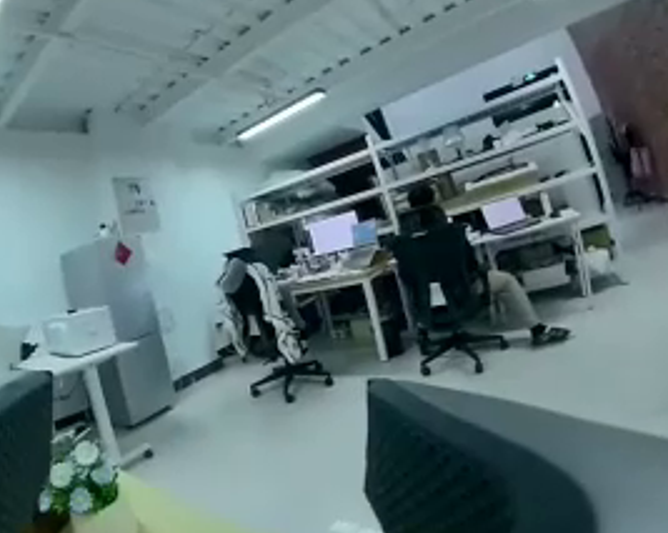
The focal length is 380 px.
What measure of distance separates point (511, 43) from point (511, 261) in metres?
2.18

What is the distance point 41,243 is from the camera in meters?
2.55

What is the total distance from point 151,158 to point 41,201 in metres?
1.26

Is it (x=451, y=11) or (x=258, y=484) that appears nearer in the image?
(x=258, y=484)

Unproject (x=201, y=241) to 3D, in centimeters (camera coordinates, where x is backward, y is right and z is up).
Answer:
(-396.8, -143.3, 25.2)

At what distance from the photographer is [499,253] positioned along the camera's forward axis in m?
3.77

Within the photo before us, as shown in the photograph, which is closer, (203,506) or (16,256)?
(203,506)

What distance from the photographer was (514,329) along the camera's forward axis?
9.979 feet

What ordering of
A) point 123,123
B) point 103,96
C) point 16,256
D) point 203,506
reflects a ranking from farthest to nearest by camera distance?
point 123,123, point 103,96, point 16,256, point 203,506

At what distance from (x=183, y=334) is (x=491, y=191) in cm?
312.7

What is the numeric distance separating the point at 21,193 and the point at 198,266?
6.438 ft

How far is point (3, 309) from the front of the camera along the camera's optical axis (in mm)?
2236

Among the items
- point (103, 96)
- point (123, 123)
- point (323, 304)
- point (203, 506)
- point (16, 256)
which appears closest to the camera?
point (203, 506)

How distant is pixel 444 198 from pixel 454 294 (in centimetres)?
154.9

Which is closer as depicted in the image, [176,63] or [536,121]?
[176,63]

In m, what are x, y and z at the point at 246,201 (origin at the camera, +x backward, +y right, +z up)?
(-4.442, -1.035, 0.776)

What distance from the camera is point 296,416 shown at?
2.51 meters

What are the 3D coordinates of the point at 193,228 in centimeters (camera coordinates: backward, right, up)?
(-389.2, -149.9, 38.5)

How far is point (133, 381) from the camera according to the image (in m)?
2.58

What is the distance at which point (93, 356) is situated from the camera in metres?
1.83

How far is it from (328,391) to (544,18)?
398.7 centimetres

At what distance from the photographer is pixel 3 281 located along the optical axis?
7.381 ft

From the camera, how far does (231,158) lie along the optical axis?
4.61 metres
